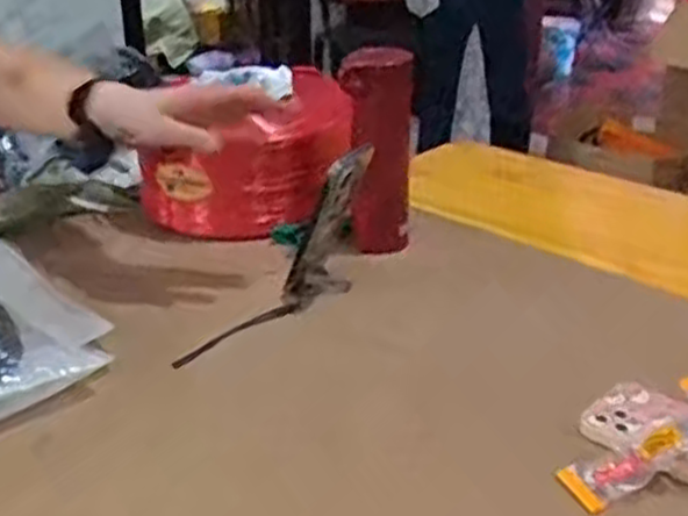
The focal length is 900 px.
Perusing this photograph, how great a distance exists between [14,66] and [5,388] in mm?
411

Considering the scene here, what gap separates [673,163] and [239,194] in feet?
4.129

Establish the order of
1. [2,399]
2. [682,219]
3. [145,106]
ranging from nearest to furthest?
[2,399]
[145,106]
[682,219]

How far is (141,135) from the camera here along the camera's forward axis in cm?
82.0

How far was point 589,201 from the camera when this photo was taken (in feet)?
4.016

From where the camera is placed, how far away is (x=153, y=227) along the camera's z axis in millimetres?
1012

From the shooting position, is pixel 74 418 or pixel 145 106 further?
pixel 145 106

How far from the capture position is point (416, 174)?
1.158 m

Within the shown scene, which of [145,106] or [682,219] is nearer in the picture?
[145,106]

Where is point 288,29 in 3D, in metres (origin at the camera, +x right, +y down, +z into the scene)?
(-0.176, -0.727, 2.868)

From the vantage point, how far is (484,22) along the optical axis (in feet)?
5.469

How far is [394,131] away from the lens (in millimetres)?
893

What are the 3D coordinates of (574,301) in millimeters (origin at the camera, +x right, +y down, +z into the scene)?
(213, 40, 831)

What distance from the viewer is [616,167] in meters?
2.036

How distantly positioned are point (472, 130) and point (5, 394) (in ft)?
4.187

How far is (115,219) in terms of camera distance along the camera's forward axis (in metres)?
1.019

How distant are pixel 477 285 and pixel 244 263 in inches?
9.97

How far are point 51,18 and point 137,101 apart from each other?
1736mm

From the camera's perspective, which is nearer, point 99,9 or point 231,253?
point 231,253

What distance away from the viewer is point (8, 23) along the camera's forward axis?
2.359 m

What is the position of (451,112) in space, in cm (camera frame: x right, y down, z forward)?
(21.7, -29.4, 181.7)

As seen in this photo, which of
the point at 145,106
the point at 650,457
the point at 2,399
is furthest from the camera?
the point at 145,106

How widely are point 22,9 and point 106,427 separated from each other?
1.929m
